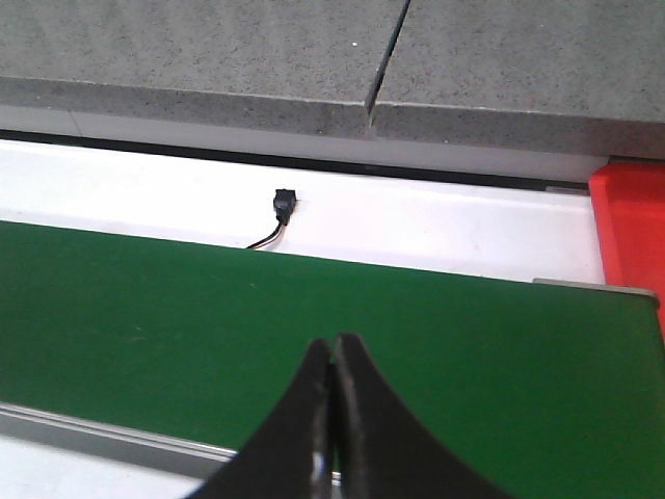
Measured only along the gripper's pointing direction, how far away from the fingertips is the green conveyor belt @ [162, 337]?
20.5 centimeters
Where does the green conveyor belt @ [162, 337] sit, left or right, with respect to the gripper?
left
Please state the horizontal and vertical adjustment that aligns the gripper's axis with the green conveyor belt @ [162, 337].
left by 11.8 centimeters, then down by 11.6 centimeters
